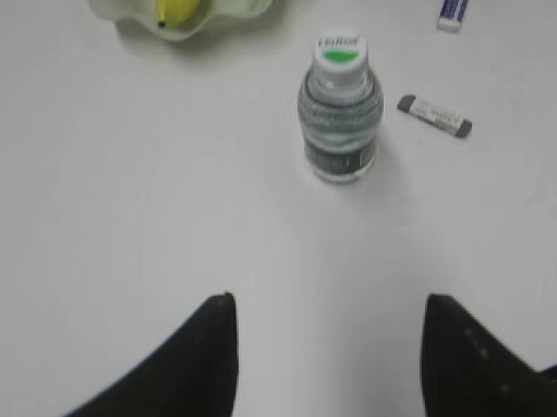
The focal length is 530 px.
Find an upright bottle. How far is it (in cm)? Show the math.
Position in the image: (340, 111)
Opposite edges: (297, 113), (384, 104)
Size in pixels = √((384 − 297)² + (113 − 104)²) = 87 px
Physical size ≈ 5.6 cm
Depth = focal length × physical size / size in pixels = 530 × 5.6 / 87 = 34.1 cm
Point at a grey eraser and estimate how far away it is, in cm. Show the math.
Position in the image: (435, 115)
Opposite edges: (401, 99), (469, 131)
Size in pixels = √((469 − 401)² + (131 − 99)²) = 75 px
Physical size ≈ 6.3 cm
Depth = focal length × physical size / size in pixels = 530 × 6.3 / 75 = 44.5 cm
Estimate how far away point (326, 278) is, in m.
0.43
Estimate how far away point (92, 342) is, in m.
0.42
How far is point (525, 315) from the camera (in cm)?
41.3
